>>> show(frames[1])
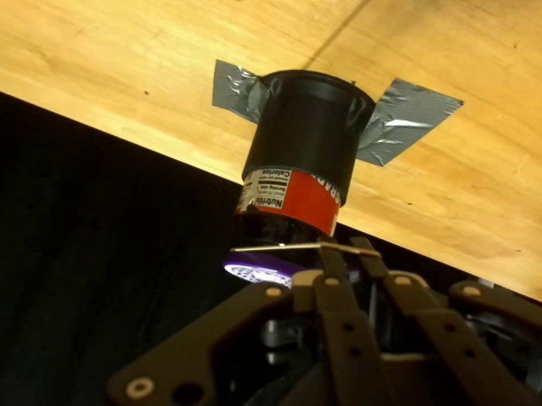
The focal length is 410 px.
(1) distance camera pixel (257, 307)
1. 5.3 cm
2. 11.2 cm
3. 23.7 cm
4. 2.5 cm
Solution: 2
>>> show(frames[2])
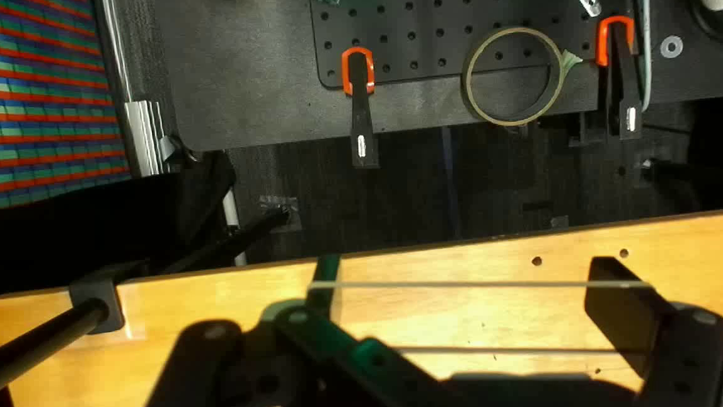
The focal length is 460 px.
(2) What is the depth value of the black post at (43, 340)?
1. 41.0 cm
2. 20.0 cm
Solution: 1
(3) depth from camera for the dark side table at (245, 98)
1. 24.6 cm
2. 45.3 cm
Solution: 2
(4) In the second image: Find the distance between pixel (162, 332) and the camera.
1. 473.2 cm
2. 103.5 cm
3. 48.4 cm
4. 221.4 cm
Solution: 3
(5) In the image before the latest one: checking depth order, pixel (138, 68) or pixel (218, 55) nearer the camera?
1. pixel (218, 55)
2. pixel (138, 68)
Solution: 1
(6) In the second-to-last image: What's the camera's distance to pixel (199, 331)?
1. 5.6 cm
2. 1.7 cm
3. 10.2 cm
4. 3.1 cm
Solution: 3
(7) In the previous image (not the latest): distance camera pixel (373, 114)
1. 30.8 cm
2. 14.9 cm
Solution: 1
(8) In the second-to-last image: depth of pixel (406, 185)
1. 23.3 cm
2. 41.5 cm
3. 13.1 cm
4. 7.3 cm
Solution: 2
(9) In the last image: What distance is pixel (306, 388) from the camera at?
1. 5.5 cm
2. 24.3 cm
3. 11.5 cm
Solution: 3
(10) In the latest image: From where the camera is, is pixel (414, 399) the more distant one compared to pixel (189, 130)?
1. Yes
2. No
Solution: 2
